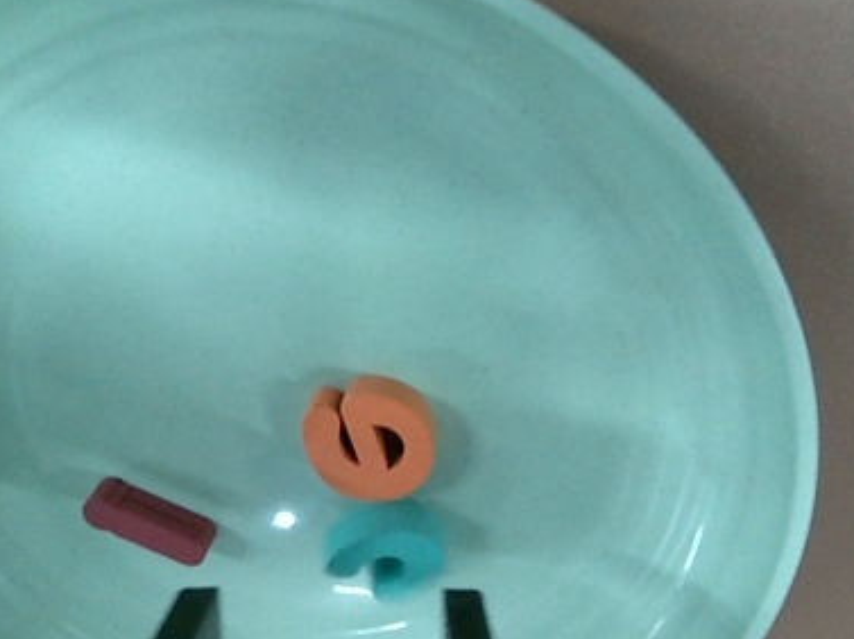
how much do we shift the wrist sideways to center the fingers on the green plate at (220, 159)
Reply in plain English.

Taken left-right from the claw, the green plate at (220, 159) is located 0.8 inches left.

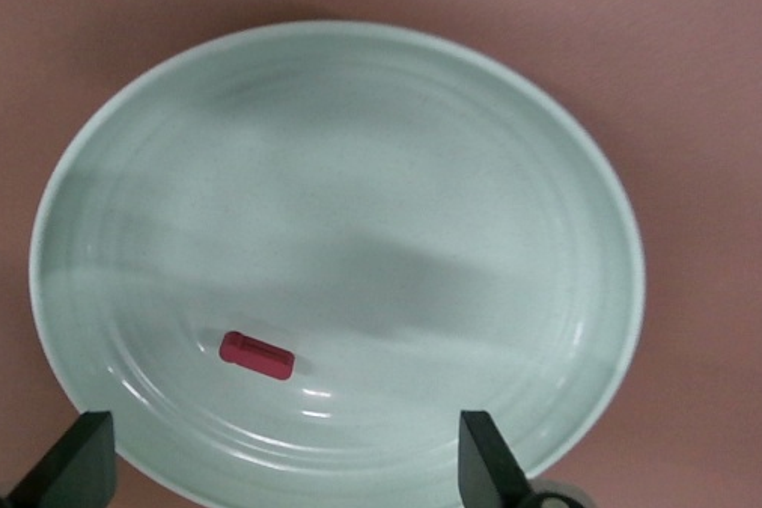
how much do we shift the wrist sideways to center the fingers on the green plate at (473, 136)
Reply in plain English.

Taken left-right from the claw, the green plate at (473, 136) is located 2.2 inches right.

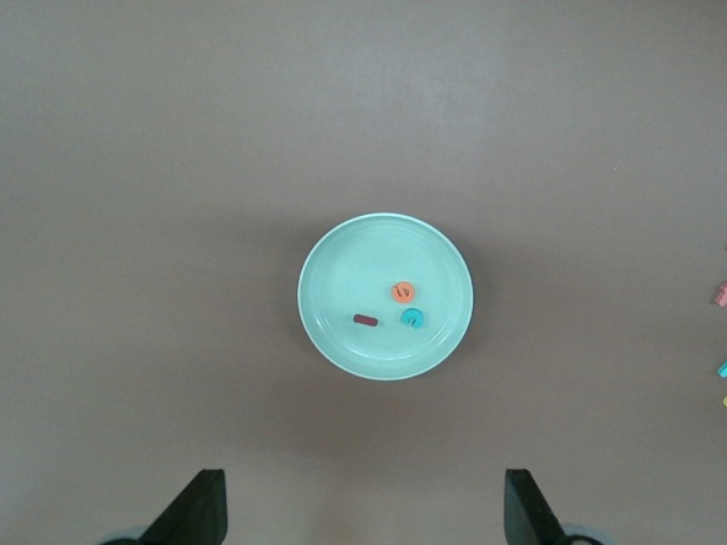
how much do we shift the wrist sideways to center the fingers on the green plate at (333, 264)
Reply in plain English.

Taken left-right from the claw, the green plate at (333, 264) is located 2.5 inches left.

